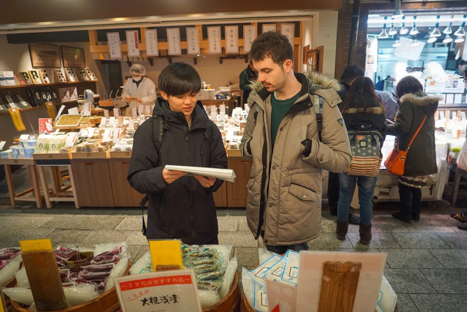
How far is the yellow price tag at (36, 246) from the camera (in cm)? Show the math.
Endpoints: (20, 246), (51, 243)
Physical span: about 10.6 cm
Span in pixels = sqrt((51 - 20)^2 + (246 - 243)^2) = 31 px
Focal length: about 300 px
Distance from the camera = focal length * physical span / span in pixels = 300 * 10.6 / 31 = 102.6 cm
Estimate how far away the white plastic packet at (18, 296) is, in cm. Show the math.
Endpoints: (2, 290), (33, 298)
Physical span: about 11.9 cm
Span in pixels = sqrt((33 - 2)^2 + (298 - 290)^2) = 32 px
Distance from the camera = focal length * physical span / span in pixels = 300 * 11.9 / 32 = 111.6 cm
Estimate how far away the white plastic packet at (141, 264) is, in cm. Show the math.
Endpoints: (130, 274), (150, 256)
Physical span: about 11.8 cm
Span in pixels = sqrt((150 - 130)^2 + (274 - 256)^2) = 27 px
Distance from the camera = focal length * physical span / span in pixels = 300 * 11.8 / 27 = 131.1 cm
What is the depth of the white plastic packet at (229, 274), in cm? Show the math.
Endpoints: (235, 255), (222, 299)
Physical span: about 17.9 cm
Span in pixels = sqrt((235 - 222)^2 + (299 - 255)^2) = 46 px
Distance from the camera = focal length * physical span / span in pixels = 300 * 17.9 / 46 = 116.7 cm
